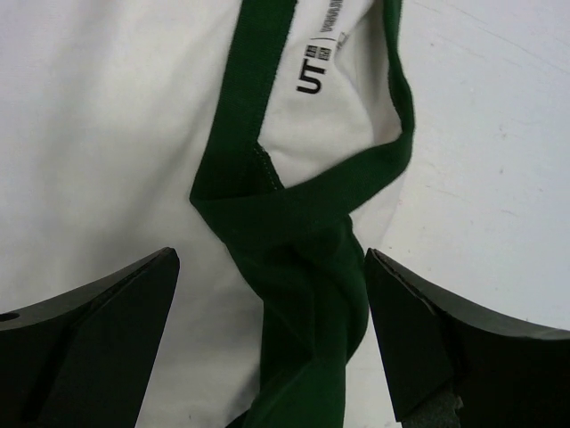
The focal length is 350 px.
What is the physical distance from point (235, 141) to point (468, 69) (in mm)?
143

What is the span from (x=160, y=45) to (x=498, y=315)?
15.6cm

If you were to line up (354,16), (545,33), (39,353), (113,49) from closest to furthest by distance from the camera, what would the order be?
(39,353), (113,49), (354,16), (545,33)

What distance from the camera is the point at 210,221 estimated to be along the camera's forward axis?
0.589 ft

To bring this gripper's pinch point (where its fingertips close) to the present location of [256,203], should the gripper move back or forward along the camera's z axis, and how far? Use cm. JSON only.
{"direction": "forward", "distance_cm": 2.7}

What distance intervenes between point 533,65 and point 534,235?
0.12 metres

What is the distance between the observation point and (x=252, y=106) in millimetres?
169

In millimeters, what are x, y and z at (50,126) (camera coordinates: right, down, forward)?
(-104, -41, 153)

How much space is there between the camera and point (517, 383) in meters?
0.06

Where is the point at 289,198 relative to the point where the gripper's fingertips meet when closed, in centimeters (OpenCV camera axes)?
(0.8, -2.7, 2.8)

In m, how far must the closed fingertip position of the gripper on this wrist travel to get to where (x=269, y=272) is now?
0.04

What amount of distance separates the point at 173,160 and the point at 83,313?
0.339 feet

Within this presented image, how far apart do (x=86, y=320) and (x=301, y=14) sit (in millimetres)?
152

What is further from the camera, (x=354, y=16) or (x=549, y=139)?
(x=549, y=139)

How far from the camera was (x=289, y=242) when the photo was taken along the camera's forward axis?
18.5cm

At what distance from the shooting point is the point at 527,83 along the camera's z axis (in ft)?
0.71

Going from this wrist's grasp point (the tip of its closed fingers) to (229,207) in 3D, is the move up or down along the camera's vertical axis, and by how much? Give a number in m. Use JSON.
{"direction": "up", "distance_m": 0.023}

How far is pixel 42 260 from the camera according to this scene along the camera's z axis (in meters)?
0.17

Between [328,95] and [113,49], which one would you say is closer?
[113,49]

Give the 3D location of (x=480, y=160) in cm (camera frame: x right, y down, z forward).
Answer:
(12.5, -3.7, 22.2)

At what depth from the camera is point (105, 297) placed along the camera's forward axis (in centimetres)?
9.2

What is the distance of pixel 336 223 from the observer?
188mm

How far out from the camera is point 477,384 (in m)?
0.06

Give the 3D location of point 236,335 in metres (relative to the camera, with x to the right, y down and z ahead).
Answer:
(-0.029, 0.070, 0.210)

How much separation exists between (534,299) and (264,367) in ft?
0.73

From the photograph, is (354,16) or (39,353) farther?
(354,16)

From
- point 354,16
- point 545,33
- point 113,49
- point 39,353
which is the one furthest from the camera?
point 545,33
